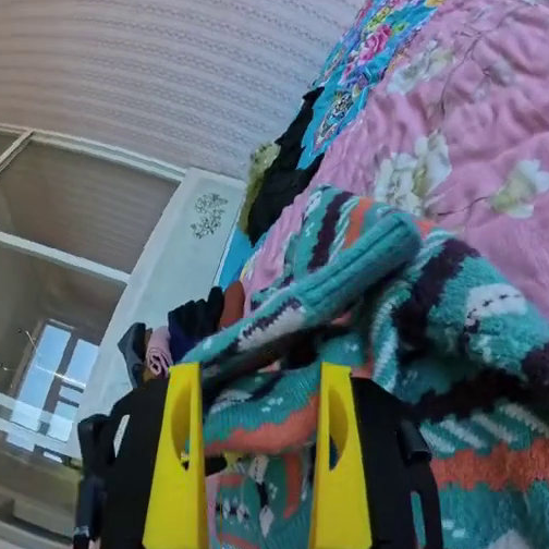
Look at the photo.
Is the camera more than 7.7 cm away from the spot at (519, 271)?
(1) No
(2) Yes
(2)
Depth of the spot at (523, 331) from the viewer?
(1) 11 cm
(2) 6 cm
(1)
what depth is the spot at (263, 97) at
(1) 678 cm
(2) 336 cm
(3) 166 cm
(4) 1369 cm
(3)
